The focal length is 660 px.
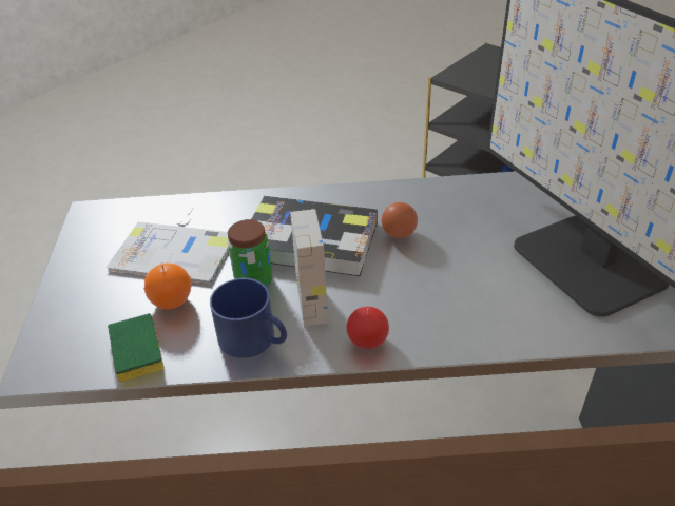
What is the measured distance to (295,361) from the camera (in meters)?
1.016

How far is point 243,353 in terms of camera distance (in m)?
1.016

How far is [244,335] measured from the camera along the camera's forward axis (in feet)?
3.251

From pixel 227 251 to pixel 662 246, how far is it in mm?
719

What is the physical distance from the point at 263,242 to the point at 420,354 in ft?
1.012

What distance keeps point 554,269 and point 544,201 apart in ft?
0.689

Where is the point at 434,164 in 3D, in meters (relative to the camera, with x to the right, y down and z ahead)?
(0.317, -0.290, 2.199)

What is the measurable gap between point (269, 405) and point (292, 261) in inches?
39.69

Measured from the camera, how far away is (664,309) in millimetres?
1078

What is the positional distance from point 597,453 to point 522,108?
2.298 ft

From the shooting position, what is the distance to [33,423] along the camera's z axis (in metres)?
2.033

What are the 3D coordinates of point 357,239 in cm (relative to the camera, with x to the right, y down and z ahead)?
(3.4, -2.3, 118.1)

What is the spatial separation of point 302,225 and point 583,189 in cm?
47.5

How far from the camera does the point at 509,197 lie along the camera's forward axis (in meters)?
1.320

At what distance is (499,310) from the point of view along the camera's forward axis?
3.564 feet

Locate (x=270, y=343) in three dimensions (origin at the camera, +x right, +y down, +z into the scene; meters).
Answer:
(-0.106, 0.142, 1.040)

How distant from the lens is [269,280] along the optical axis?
113.6cm

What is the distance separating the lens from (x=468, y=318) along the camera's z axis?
1.074 m
